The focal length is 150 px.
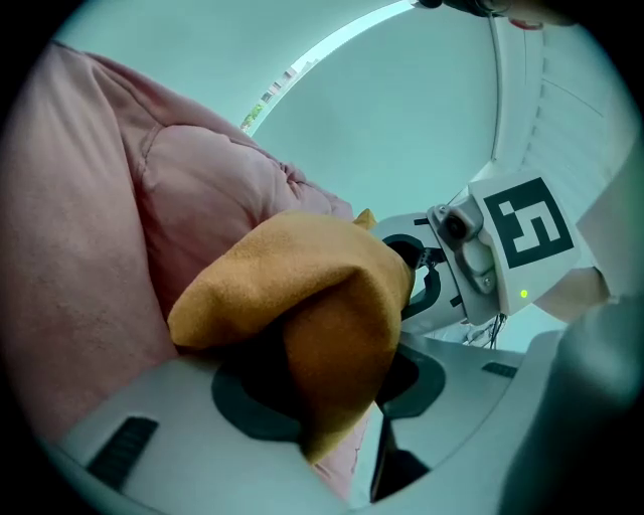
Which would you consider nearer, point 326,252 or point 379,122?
point 326,252

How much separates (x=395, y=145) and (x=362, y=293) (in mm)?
859

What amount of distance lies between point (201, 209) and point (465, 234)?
0.684 feet

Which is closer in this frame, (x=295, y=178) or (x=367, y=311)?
(x=367, y=311)

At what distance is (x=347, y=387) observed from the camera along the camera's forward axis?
0.203 ft

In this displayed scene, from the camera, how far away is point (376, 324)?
0.201ft

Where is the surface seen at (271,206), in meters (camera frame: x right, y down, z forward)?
(-0.064, -0.057, 0.171)

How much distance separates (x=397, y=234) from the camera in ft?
0.431

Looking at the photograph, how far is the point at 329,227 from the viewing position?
0.080 meters

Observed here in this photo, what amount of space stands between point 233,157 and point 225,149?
0.43 inches

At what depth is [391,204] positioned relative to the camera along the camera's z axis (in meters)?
0.990

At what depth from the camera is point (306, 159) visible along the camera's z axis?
516 millimetres

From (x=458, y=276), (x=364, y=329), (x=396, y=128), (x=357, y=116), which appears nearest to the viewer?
(x=364, y=329)

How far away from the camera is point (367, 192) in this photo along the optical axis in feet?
2.631

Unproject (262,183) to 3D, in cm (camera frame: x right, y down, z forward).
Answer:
(-6.9, -7.9, 15.2)

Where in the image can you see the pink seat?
[102, 230]

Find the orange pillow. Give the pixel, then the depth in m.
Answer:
(323, 301), 0.068 m

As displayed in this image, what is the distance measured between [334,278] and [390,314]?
0.100 feet

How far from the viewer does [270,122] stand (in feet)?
1.192
